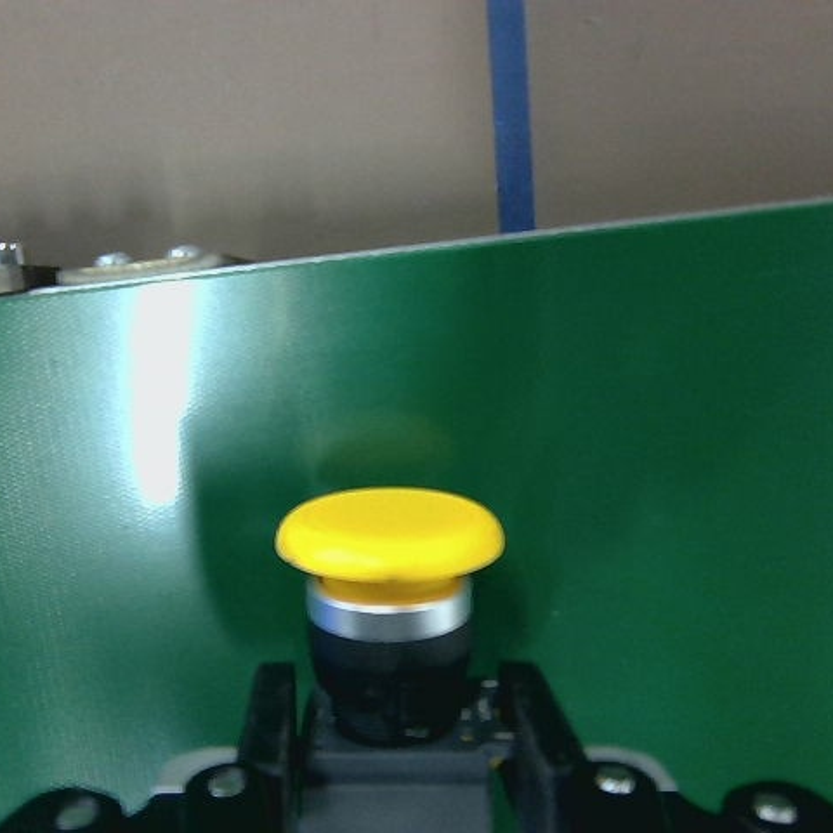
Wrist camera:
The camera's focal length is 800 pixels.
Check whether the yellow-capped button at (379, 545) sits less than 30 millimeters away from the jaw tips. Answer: no
